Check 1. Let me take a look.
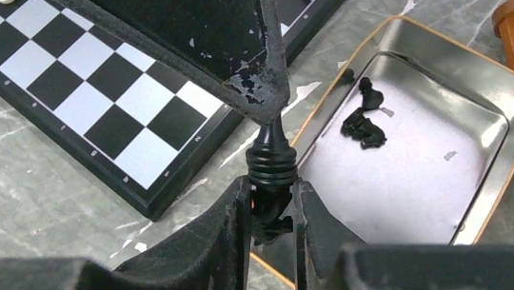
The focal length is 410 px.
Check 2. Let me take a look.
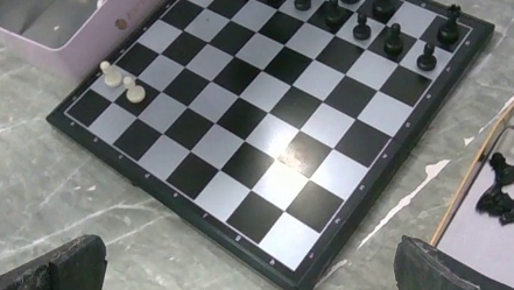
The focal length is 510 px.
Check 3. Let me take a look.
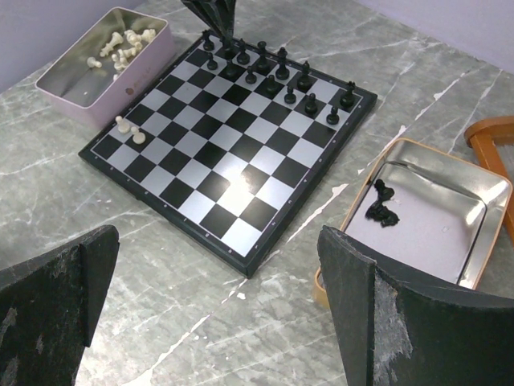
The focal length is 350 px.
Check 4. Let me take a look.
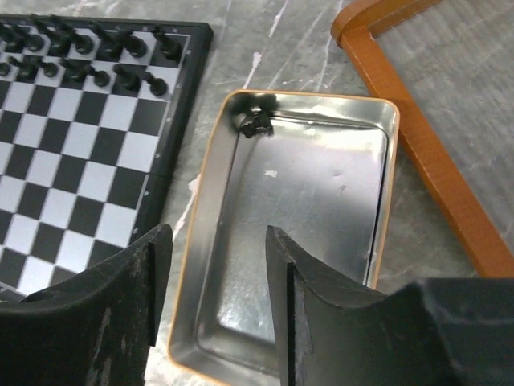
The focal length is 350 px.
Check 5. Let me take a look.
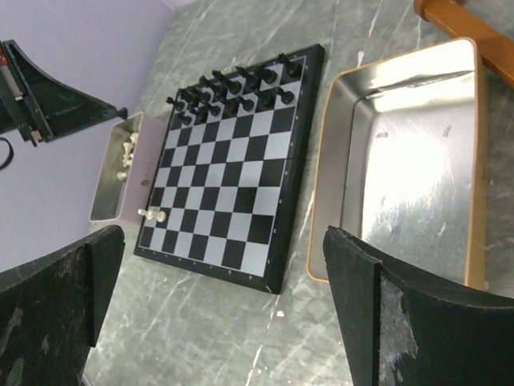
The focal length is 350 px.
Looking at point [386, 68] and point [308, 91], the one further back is point [308, 91].
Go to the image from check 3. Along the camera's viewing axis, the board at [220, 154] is 42.7 centimeters out.
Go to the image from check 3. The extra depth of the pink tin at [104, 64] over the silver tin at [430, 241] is 16.8 centimeters.
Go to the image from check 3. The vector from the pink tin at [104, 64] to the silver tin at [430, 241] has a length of 52.4 centimeters.
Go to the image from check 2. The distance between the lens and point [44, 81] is 50.6 centimeters.
